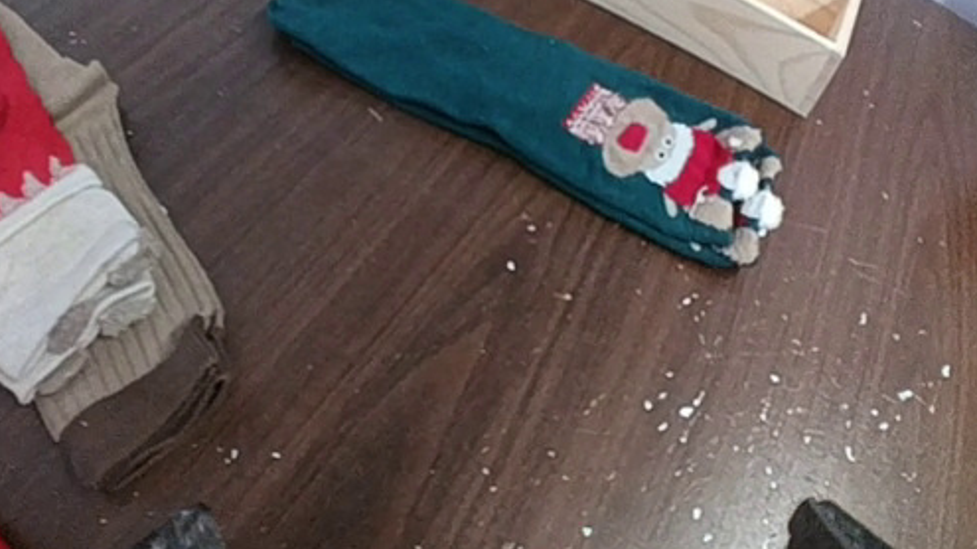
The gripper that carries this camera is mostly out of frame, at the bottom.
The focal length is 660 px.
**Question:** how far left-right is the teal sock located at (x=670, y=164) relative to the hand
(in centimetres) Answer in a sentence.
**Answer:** The left/right displacement of the teal sock located at (x=670, y=164) relative to the tool tip is 7.3 centimetres right.

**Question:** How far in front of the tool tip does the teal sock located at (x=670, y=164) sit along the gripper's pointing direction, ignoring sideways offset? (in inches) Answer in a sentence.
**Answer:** Looking down the gripper's axis, the fingertips are behind the teal sock located at (x=670, y=164) by 8.6 inches.

